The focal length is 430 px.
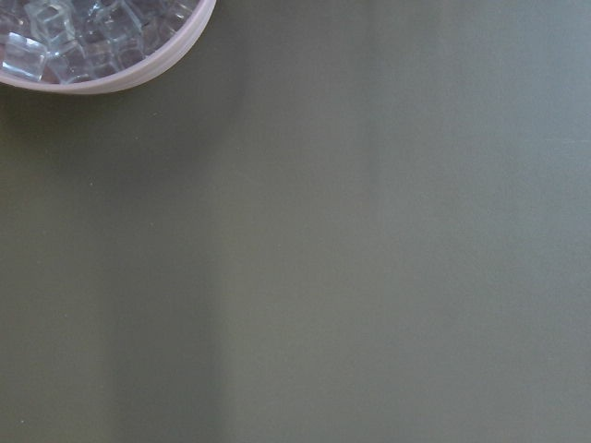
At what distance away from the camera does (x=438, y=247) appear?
351 mm

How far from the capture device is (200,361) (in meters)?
0.349

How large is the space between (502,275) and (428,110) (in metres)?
0.150

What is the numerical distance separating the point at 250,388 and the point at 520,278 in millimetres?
241

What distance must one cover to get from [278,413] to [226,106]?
25.5 cm

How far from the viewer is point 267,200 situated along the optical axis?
0.346 meters

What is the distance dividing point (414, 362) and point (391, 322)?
0.039m

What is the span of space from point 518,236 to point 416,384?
5.86 inches

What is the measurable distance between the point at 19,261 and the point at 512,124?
415 mm

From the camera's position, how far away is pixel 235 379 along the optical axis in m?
0.350

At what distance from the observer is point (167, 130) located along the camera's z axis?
342mm

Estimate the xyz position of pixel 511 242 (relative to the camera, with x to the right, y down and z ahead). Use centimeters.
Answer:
(17.7, 1.8, 35.2)

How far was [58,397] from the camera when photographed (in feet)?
1.138

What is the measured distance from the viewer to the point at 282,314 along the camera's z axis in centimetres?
35.0

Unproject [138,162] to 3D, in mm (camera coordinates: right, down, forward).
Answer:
(-127, -46, 342)

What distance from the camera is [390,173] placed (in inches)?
13.69

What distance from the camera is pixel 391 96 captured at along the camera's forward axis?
13.60 inches

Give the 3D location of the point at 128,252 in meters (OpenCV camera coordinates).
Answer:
(-0.135, 0.026, 0.345)
